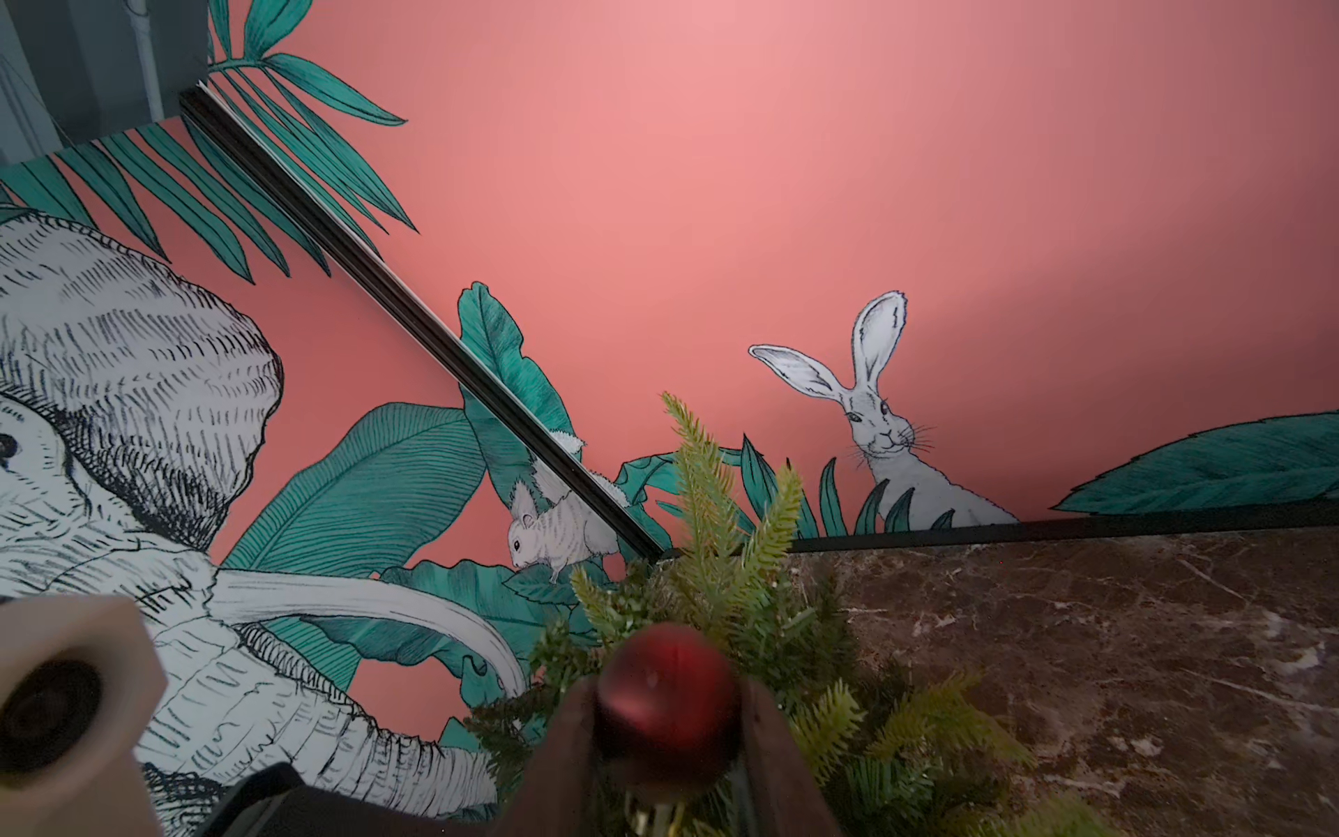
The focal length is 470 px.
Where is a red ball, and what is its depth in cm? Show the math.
Location: (667, 690)
Opposite edges: (597, 711), (739, 714)
Size in pixels = √((739 − 597)² + (714 − 711)²) = 142 px
True size ≈ 2.5 cm
Depth = focal length × true size ÷ size in pixels = 470 × 2.5 ÷ 142 = 8.3 cm
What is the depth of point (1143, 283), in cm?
32.3
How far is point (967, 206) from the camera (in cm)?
34.2
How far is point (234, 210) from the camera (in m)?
0.620
